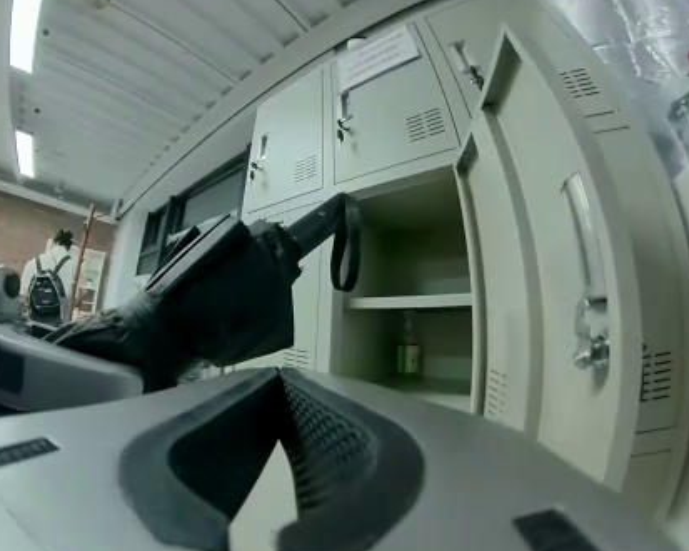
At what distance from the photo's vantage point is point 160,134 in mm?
1985

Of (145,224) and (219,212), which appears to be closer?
(219,212)

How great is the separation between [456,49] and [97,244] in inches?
190.93

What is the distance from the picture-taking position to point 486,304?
36.1 cm

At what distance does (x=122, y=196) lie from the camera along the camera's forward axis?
303.2 cm

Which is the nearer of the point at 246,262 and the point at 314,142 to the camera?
the point at 246,262

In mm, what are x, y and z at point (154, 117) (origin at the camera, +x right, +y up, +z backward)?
(-1844, 1582, -1753)

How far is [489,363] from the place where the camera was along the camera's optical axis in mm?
341

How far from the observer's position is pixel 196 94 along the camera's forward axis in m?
1.624

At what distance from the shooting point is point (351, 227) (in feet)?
0.693

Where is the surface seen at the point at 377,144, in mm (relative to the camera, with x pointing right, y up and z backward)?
(78, 267, -488)

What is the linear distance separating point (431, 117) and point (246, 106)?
179.9 cm

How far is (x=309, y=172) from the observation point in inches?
22.52

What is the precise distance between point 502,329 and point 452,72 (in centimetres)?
48.2

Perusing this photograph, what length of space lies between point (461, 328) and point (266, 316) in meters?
0.694

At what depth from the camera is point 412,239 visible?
844 millimetres

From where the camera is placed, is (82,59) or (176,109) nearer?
(82,59)

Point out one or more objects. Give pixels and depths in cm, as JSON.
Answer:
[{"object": "umbrella", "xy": [224, 291], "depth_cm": 13.5}]
